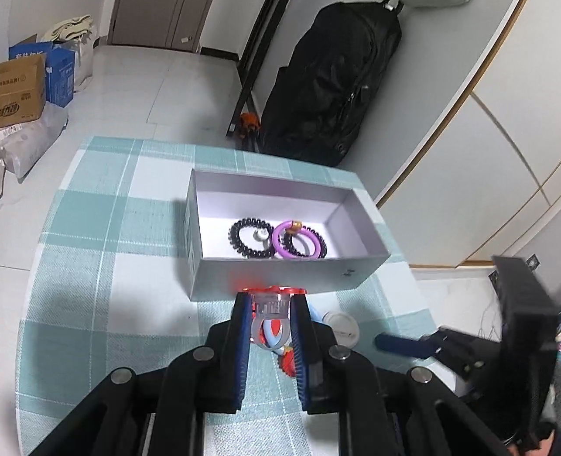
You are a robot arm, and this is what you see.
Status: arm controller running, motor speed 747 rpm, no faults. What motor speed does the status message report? The reported motor speed is 747 rpm.
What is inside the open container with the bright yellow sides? Its sides are grey; it holds ring-shaped bands.
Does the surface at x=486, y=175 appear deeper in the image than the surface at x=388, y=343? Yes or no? yes
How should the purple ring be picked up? Grip it gently by its rim and lift straight up.
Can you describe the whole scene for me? A robot gripper is reaching over a table covered with a teal and white checked cloth, holding something partly red above a few small objects. An open box with some round bands in it sits on the table. Behind it are a black backpack, some cardboard boxes and bags, and a pale tiled floor.
